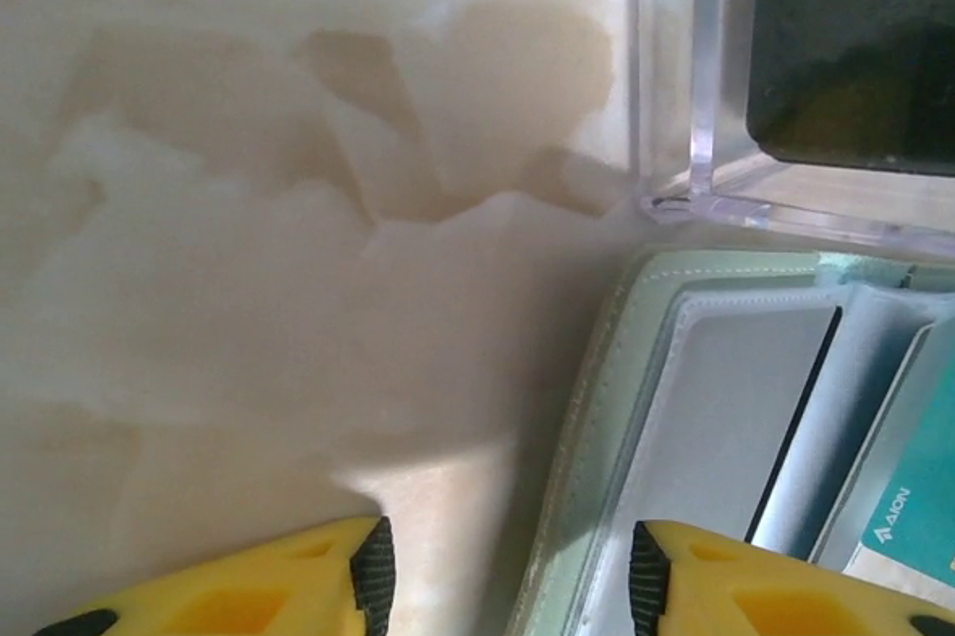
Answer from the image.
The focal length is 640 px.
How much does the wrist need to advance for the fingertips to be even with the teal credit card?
0.065 m
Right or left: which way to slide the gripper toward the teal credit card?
Right
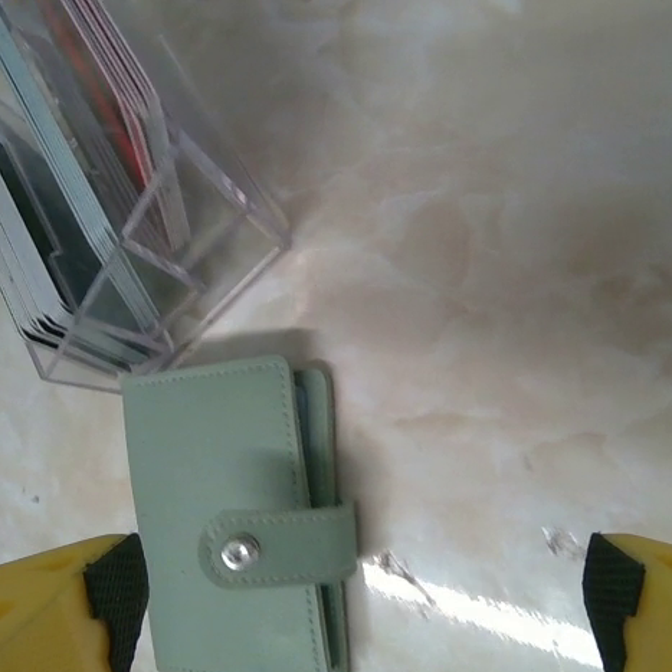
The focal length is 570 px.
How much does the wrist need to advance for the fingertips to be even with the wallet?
0.049 m
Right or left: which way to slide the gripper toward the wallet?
Left
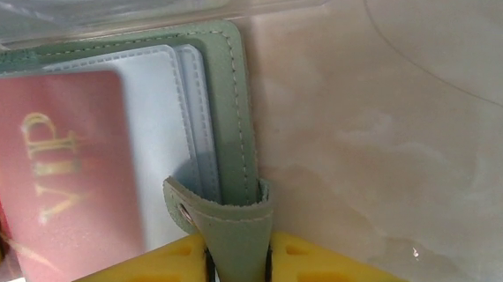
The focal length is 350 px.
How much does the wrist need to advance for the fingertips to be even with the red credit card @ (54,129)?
0.011 m
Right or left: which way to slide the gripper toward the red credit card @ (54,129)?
Left
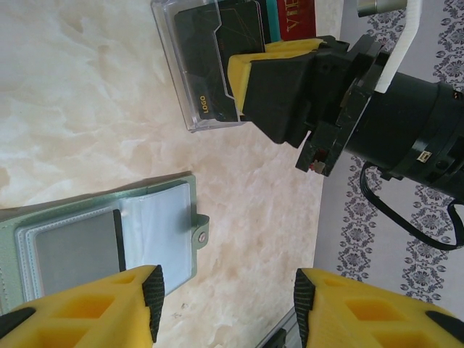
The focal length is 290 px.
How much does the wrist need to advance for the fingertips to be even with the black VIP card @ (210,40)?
0.184 m
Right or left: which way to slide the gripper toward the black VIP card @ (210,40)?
Left
